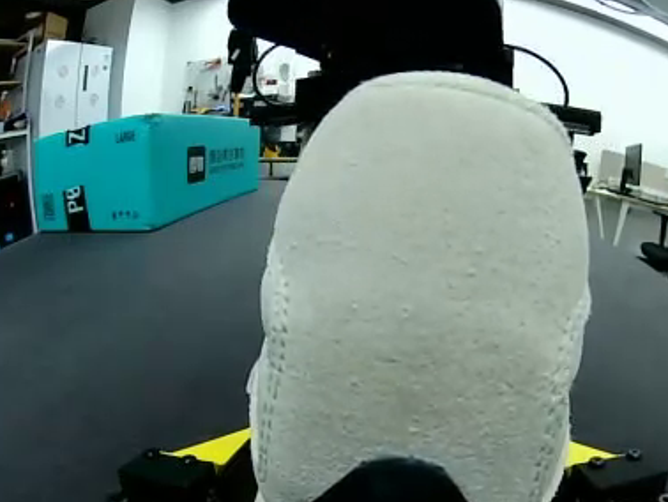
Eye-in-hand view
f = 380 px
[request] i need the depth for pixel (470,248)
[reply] 59 mm
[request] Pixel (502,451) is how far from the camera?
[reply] 53 mm
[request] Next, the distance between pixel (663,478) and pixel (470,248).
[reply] 68 mm
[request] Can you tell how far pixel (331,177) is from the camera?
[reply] 67 mm
